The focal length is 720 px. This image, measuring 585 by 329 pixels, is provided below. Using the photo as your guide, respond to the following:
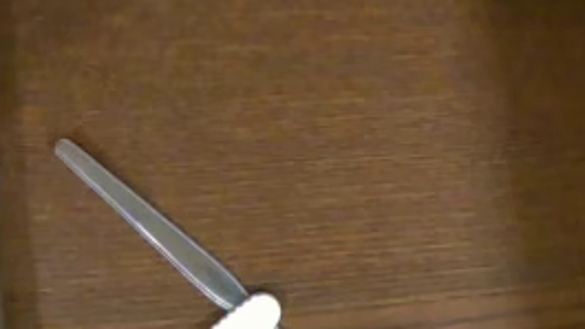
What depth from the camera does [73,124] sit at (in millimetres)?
235

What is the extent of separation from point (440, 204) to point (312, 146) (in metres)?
0.045

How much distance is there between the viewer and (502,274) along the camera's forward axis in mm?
227

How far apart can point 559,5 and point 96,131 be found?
157mm

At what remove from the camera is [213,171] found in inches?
9.16

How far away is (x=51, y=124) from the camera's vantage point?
23.6 cm

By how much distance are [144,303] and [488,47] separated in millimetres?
138

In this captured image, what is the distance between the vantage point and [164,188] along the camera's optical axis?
0.765ft

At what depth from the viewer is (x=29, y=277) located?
0.233 m

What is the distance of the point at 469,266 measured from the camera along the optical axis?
22.7 cm

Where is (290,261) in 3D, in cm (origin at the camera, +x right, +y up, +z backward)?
(0.0, -3.1, -23.0)

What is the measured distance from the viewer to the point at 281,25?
0.234 m

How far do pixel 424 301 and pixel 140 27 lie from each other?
0.416 ft

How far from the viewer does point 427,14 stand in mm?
233

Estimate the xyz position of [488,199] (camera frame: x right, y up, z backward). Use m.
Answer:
(0.064, -0.011, -0.228)

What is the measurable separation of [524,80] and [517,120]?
0.044ft

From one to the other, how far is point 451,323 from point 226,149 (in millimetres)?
91

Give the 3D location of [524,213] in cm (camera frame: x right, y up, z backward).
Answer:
(7.6, -1.6, -22.8)
